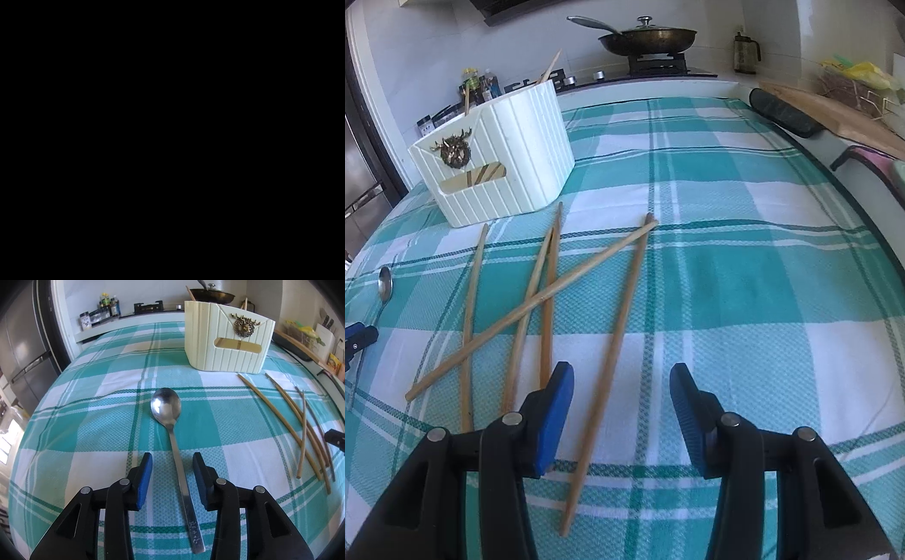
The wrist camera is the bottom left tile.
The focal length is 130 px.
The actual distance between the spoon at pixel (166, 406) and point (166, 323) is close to 54 cm.
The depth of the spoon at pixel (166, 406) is 14 cm.
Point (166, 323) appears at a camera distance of 48 cm.
